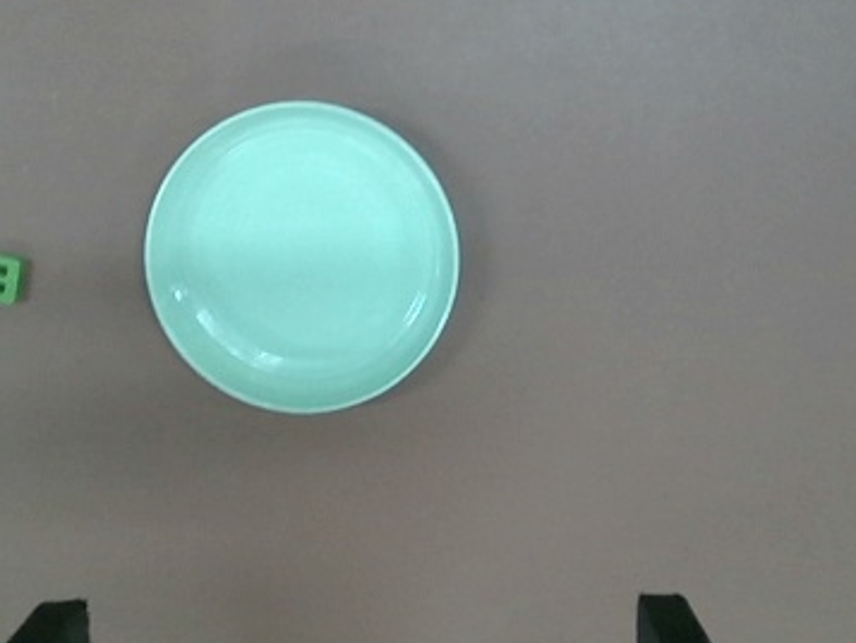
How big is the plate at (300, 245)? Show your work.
Actual size ~ 19.8 cm
Edges: (145, 256), (459, 256)
Size in the image = 459 - 145 = 314 px
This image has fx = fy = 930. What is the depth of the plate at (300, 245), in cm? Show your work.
Depth = focal length * actual size / size in the image = 930 * 19.8 / 314 = 58.6 cm
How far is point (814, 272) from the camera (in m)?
0.607
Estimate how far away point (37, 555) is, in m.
0.647
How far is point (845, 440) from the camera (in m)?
0.625
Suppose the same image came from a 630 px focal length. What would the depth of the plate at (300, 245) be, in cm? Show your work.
Depth = focal length * actual size / size in the image = 630 * 19.8 / 314 = 39.7 cm
